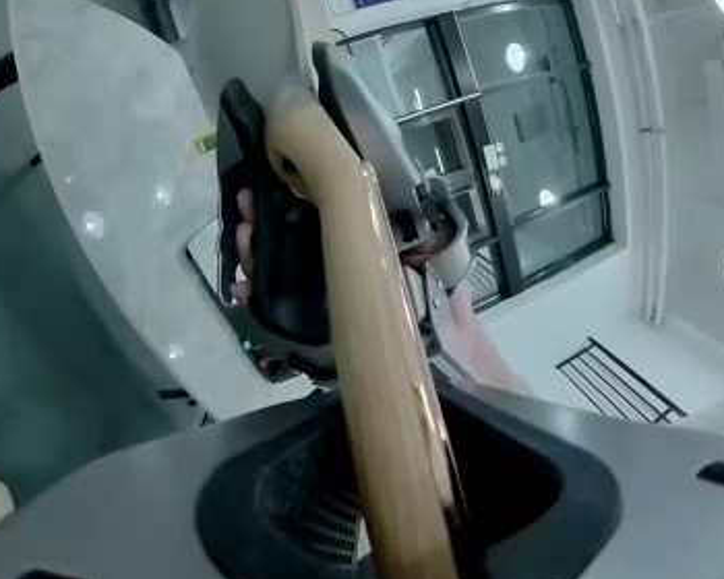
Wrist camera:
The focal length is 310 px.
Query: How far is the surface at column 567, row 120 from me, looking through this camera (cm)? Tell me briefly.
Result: The distance between the lens and the surface at column 567, row 120 is 307.4 cm.
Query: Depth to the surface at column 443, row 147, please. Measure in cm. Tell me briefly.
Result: The distance from the camera to the surface at column 443, row 147 is 306.1 cm.
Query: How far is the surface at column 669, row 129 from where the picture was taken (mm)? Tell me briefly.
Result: The surface at column 669, row 129 is at a depth of 2363 mm.
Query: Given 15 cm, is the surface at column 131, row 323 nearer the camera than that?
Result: No
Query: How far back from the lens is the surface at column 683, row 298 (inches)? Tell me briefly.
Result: From the lens, the surface at column 683, row 298 is about 121.4 in away.
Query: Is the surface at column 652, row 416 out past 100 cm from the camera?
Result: Yes
